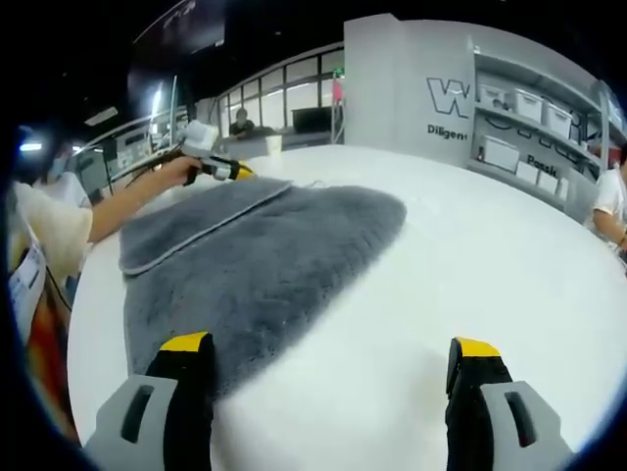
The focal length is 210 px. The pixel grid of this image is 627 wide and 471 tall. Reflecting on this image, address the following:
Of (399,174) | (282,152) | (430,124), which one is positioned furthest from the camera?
(430,124)

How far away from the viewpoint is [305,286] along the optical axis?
0.165 m

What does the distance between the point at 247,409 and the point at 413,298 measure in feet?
0.477

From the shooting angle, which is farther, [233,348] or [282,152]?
[282,152]

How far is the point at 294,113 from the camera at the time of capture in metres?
3.502

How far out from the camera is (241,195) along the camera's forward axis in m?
0.332

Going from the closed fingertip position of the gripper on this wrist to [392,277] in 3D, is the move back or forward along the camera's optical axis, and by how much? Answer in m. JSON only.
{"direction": "forward", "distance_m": 0.051}

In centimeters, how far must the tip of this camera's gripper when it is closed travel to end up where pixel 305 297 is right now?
4.1

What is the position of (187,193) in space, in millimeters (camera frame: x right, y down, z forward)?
(-343, -127, 428)

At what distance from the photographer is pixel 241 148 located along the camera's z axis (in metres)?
2.343

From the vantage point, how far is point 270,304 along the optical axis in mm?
146

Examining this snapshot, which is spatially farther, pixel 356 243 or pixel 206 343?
pixel 356 243

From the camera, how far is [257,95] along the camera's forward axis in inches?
161.24

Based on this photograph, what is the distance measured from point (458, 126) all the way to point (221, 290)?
2647 millimetres

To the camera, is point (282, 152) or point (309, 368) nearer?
point (309, 368)

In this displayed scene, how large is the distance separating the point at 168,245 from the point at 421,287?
0.296 meters

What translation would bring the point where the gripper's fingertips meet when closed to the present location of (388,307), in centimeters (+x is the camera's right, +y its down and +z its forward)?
(3.8, -0.7, 2.1)

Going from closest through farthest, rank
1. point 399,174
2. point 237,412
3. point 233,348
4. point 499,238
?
1. point 237,412
2. point 233,348
3. point 499,238
4. point 399,174

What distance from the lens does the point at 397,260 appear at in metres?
0.197

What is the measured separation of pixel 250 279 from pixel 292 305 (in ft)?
0.158

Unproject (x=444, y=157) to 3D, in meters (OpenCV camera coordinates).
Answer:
(1.438, -1.040, 2.021)

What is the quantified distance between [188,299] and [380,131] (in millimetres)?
2752

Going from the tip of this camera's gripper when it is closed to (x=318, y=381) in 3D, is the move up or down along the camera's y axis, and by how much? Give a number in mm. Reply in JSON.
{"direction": "down", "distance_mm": 25}

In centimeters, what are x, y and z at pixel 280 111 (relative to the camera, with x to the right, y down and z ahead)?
(-97.8, -299.6, 390.0)

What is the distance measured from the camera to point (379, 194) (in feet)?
0.919

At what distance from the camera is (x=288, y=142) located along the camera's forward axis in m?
2.356

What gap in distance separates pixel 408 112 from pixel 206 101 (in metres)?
5.932
